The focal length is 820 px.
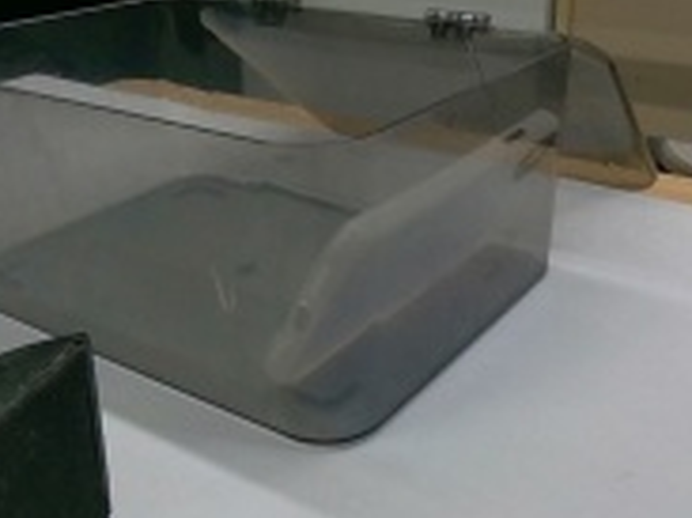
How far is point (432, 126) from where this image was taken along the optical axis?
0.238m

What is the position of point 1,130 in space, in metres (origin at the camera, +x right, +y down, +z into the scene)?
(-0.112, -0.042, 0.282)

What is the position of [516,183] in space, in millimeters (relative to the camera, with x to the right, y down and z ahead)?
(63, -27, 299)

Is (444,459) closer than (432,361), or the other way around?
(444,459)

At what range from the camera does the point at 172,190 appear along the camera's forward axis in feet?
0.796

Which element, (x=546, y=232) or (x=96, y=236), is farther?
(x=546, y=232)

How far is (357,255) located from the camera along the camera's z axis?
228 millimetres

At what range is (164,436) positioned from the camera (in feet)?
0.871

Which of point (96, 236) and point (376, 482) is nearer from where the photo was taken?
point (376, 482)

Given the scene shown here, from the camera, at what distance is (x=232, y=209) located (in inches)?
9.10

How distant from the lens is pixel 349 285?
0.232 m

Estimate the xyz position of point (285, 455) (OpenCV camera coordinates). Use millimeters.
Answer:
(-18, 61, 253)

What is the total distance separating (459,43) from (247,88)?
5.05 inches

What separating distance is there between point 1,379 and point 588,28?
1.512 m

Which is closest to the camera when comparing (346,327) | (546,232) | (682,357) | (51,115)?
(346,327)

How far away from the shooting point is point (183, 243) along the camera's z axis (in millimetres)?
249

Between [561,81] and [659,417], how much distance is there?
13.0 cm

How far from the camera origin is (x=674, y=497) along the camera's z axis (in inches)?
8.89

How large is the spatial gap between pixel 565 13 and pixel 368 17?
1192 mm

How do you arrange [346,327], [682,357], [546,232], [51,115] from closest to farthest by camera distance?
[346,327], [51,115], [682,357], [546,232]

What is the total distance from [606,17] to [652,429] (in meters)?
1.315

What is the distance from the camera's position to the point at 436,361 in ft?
0.932

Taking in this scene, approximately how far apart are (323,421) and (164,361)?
0.064 m
